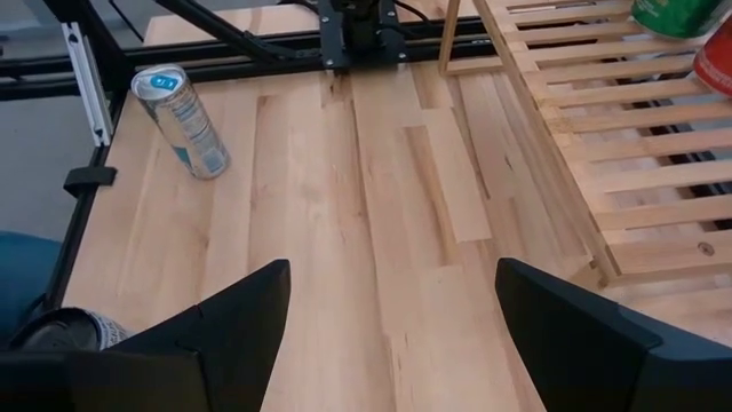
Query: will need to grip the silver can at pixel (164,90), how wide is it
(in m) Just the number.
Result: 0.050
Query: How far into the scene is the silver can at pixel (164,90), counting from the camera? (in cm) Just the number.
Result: 35.4
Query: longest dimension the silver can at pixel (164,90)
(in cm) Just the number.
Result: 13.8
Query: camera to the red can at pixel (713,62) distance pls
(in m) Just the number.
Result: 0.275
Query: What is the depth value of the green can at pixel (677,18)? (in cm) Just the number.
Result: 29.6
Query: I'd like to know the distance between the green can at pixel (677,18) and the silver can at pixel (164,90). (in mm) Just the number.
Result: 450
